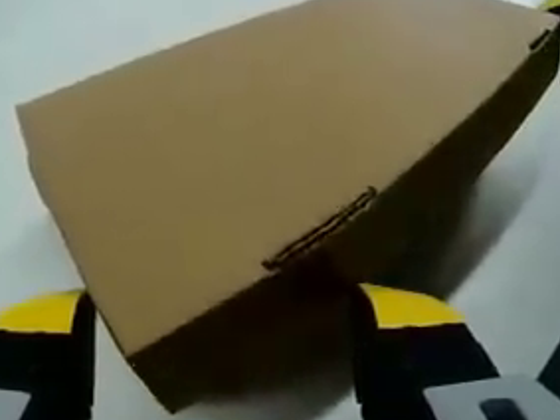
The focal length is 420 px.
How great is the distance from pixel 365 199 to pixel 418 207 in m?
0.032

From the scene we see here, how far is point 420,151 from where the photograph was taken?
0.417 feet

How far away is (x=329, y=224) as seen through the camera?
0.368ft

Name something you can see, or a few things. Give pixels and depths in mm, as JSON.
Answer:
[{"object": "brown cardboard shoe box", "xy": [281, 161], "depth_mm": 128}]

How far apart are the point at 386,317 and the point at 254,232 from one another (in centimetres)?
4.1

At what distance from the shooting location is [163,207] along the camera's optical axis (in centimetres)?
11.8

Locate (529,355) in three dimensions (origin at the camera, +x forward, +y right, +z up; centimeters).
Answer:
(24.7, 17.5, -11.3)

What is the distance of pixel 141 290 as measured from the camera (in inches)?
3.95

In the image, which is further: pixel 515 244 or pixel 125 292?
pixel 515 244

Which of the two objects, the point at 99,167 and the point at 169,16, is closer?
the point at 99,167

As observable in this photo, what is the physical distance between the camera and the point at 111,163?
13.2 centimetres

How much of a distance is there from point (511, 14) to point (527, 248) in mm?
181

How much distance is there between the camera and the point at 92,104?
0.165 metres

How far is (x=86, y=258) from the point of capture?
0.106 m

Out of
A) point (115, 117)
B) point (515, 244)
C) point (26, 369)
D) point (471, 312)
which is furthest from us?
point (515, 244)

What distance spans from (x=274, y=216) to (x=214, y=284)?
0.025 meters

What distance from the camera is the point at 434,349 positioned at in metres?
0.089

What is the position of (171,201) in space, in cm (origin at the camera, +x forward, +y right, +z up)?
(11.9, -3.1, 0.2)
